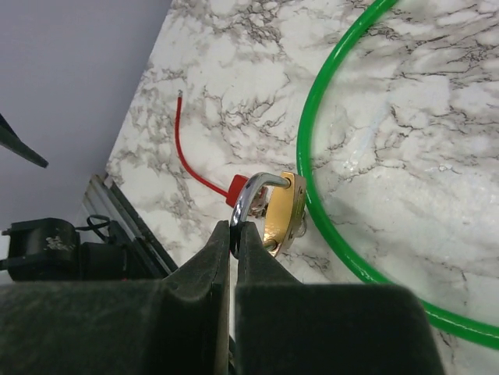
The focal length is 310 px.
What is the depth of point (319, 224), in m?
0.244
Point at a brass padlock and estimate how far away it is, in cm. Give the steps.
Location: (286, 203)
Endpoints: (266, 210), (301, 219)
Size in the image = sqrt((301 - 266)^2 + (219 - 210)^2) = 36 px
True size ≈ 2.5 cm
Depth = focal length * true size / size in the image = 310 * 2.5 / 36 = 21.5 cm
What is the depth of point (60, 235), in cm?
38.8
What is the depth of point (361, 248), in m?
0.226
